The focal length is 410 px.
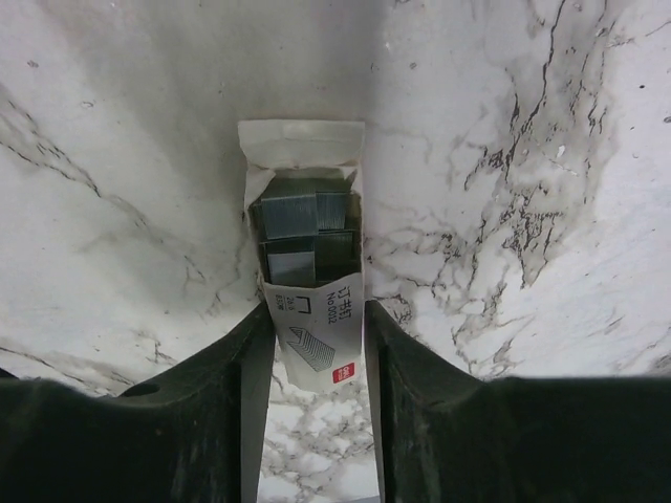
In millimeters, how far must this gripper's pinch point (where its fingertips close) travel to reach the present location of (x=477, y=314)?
67

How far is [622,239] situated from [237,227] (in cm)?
13.3

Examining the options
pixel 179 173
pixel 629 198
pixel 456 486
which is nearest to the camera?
pixel 456 486

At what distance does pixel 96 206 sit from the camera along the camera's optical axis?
0.109 meters

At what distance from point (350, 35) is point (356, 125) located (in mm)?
20

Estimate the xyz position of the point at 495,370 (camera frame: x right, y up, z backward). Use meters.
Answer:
(0.081, -0.060, -0.212)

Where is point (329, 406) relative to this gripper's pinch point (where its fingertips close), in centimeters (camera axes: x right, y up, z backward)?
(0.1, -6.3, -7.3)

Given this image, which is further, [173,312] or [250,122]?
[173,312]

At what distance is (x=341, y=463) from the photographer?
29.8cm

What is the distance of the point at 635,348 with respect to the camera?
21.2 centimetres

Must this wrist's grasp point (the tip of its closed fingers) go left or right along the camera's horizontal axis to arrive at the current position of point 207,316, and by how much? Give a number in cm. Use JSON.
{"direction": "left", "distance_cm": 4.2}

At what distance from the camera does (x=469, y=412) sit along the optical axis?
41mm

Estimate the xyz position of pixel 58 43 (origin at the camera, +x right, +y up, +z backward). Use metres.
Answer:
(-0.055, 0.042, -0.080)

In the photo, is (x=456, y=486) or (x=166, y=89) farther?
(x=166, y=89)

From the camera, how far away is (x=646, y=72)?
99 millimetres

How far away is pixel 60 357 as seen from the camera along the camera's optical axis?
0.159 m

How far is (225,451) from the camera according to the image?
0.078 metres

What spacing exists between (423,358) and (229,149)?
6.8 cm

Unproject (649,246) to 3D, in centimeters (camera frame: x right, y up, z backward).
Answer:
(11.4, 0.3, -15.0)

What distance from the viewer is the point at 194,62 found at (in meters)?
0.085

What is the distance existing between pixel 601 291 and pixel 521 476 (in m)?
0.167

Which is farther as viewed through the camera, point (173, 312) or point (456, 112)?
point (173, 312)

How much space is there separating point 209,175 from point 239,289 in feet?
0.156

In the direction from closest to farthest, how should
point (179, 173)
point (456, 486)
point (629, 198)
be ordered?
1. point (456, 486)
2. point (179, 173)
3. point (629, 198)

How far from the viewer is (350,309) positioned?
0.131 metres

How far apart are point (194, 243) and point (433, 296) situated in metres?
0.088

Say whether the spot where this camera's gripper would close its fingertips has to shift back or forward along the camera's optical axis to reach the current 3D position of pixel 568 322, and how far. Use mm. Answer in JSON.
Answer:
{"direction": "forward", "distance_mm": 34}
